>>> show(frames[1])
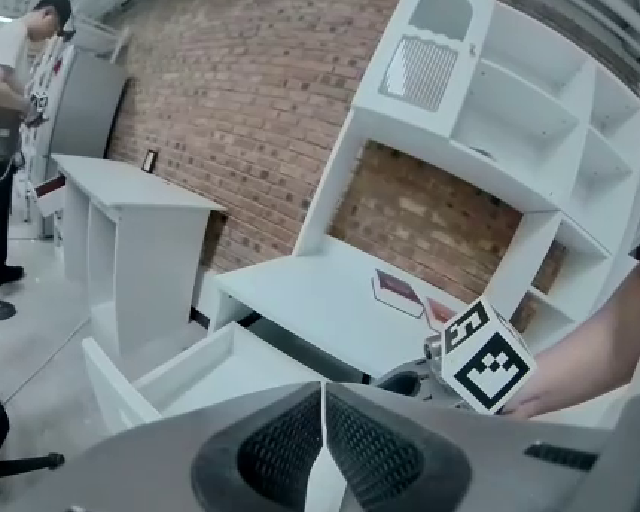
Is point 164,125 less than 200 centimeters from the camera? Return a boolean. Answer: true
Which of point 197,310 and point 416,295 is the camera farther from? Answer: I'd go with point 197,310.
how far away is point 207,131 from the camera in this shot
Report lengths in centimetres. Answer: Point 207,131 sits about 115.9 centimeters away.
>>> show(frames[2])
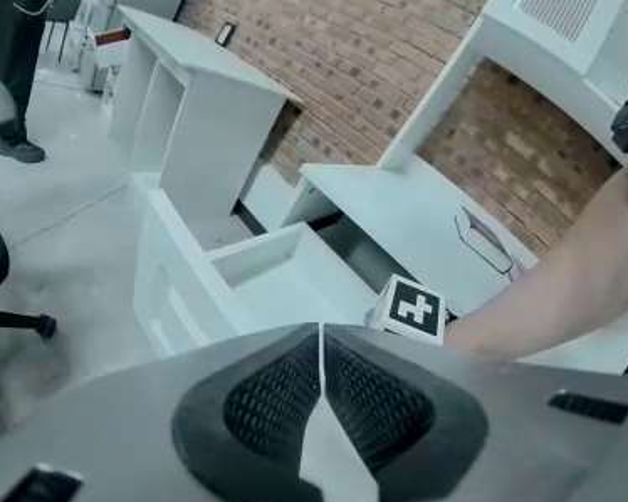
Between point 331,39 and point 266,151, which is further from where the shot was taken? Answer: Point 266,151 is the farther one.
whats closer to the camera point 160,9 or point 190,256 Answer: Closer: point 190,256
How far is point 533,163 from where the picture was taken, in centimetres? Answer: Looks like 66.6 centimeters.
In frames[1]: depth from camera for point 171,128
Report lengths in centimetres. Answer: Looks like 124.6 centimeters.
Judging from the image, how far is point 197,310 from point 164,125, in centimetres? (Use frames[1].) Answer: approx 127.2 centimeters
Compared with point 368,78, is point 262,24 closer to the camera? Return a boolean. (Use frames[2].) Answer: false
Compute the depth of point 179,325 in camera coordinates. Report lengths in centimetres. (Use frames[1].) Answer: Estimated at 116.5 centimeters.
